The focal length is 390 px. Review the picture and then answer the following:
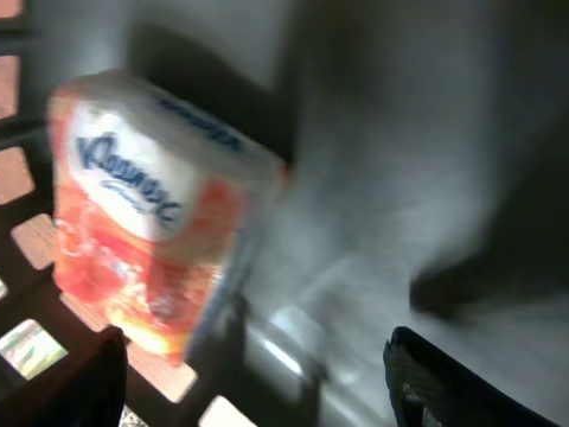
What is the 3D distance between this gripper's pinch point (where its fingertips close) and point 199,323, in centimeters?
1.7

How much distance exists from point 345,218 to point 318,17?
48 millimetres

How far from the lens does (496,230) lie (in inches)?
3.43

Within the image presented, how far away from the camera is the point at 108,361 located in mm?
83

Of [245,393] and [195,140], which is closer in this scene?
[195,140]

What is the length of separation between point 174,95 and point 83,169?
0.032 m

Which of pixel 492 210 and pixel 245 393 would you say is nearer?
pixel 492 210

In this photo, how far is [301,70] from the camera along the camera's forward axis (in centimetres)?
8.7

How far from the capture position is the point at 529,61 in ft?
0.233

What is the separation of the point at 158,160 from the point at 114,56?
0.040 metres

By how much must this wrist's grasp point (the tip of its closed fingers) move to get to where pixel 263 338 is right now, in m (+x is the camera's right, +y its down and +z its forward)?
(0.001, 0.010, 0.041)

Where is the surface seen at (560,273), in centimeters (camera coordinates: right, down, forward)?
(5.8, 1.3, 8.6)

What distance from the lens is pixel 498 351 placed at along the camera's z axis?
0.101 m

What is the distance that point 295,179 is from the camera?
0.100 metres

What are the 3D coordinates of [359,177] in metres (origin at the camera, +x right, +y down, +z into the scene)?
(0.018, -0.009, 0.094)

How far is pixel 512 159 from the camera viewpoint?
0.079 m

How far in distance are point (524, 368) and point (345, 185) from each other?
64mm

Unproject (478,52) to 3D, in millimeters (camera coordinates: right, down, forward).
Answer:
(35, -29, 73)

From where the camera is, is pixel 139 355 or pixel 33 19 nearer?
pixel 33 19

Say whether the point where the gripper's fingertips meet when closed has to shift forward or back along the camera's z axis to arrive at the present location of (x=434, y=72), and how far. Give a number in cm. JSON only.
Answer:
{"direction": "back", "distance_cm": 1.7}

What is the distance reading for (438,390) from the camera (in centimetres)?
6.8

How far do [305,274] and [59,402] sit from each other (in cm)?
7.0

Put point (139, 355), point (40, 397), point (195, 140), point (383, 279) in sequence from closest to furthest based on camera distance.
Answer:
point (40, 397)
point (195, 140)
point (383, 279)
point (139, 355)

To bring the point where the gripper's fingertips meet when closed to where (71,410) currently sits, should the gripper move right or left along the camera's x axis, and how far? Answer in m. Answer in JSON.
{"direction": "left", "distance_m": 0.031}

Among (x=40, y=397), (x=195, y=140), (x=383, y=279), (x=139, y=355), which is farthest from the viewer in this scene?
(x=139, y=355)

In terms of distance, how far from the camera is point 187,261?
8.9cm
